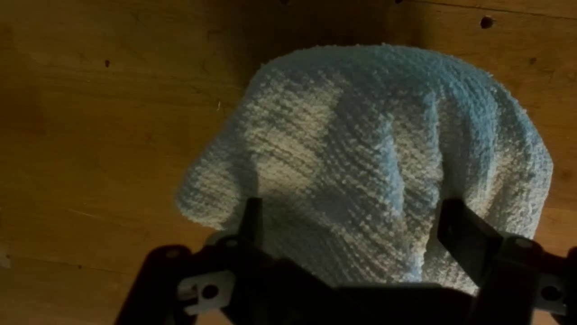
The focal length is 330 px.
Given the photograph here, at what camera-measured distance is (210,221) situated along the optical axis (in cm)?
16.7

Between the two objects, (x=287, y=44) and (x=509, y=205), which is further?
(x=287, y=44)

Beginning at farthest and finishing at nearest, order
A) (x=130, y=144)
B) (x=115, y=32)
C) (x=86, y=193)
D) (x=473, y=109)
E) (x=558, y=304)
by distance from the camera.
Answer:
(x=86, y=193), (x=130, y=144), (x=115, y=32), (x=473, y=109), (x=558, y=304)

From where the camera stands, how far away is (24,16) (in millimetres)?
291

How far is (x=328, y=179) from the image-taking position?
5.99 inches

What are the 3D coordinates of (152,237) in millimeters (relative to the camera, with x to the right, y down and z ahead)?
(-146, 78, 352)

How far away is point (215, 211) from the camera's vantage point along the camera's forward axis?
16.6cm

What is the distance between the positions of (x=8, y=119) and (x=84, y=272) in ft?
0.59

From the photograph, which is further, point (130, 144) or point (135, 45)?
point (130, 144)

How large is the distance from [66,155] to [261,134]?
275 millimetres

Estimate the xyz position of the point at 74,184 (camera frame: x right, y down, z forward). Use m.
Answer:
(-0.222, 0.021, 0.341)

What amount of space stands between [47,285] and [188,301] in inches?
15.25

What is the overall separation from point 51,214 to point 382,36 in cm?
37.8

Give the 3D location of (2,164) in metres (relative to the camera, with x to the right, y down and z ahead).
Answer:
(-0.296, 0.000, 0.341)

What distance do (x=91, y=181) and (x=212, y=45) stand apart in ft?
0.62

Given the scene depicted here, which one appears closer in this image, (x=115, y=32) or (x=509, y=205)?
(x=509, y=205)

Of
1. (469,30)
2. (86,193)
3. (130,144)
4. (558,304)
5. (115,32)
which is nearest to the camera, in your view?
(558,304)

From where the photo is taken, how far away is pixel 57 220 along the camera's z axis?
0.36 meters

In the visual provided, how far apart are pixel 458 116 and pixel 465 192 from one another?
0.115ft

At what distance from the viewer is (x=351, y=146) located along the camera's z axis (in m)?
0.14

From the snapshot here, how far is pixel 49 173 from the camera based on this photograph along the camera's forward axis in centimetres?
33.9

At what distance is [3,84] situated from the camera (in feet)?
1.03

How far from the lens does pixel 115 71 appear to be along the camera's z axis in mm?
298
